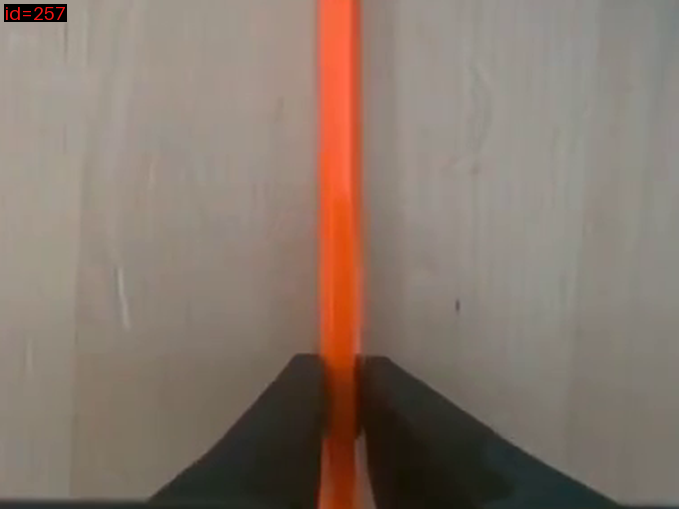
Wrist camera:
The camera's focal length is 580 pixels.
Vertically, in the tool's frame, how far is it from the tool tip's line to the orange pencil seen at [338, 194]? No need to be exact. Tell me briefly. Estimate: 4 cm up.
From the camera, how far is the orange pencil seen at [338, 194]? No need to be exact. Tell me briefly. The camera is 10 cm from the orange pencil seen at [338, 194].
